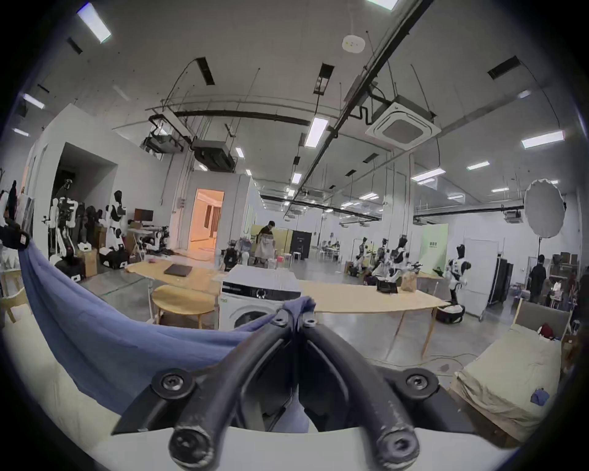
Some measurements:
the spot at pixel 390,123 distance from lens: 2.18 meters
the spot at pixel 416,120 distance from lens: 1.88 meters
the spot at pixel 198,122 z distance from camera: 4.52 meters
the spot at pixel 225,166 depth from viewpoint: 5.37 meters
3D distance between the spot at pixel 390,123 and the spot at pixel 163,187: 6.53 meters
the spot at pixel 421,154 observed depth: 5.10 meters
